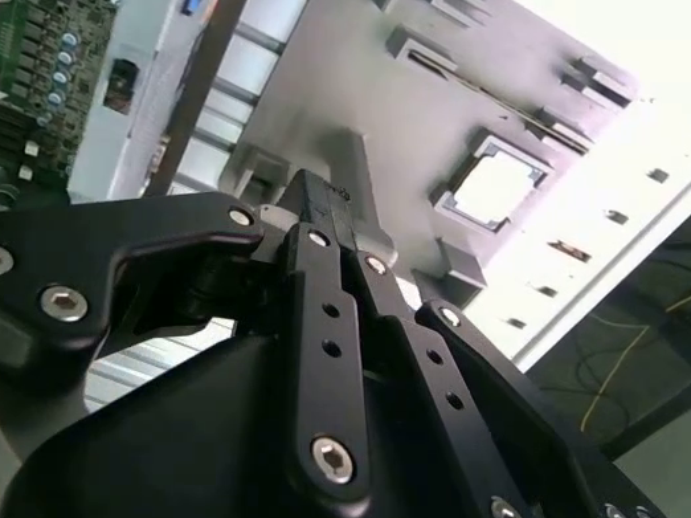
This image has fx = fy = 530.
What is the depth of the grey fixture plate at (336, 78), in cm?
37.2
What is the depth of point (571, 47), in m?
0.327
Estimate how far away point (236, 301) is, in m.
0.114
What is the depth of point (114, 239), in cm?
8.9
